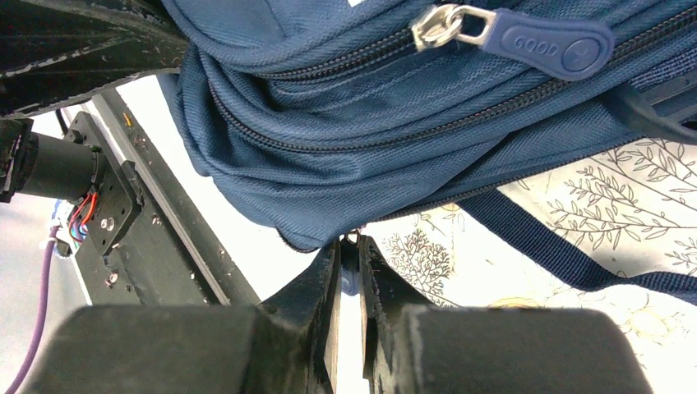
Compared with the spot at (508,42), is the spot at (196,210) closer to the camera? no
Depth reading at the spot at (348,230)? Roughly is fine. Close to 0.12 m.
How far are the spot at (284,217) and the spot at (196,210) from each other? Roughly is fine. The distance is about 0.23 m.
In terms of depth, which comes first from the camera: the spot at (418,53) or the spot at (6,254)? I'd say the spot at (418,53).
Give me the depth of the spot at (541,28). Roughly is fine. Approximately 0.08 m.
In this picture, how far from the camera is the spot at (284,217)? Roughly is fine. It's 0.12 m away.
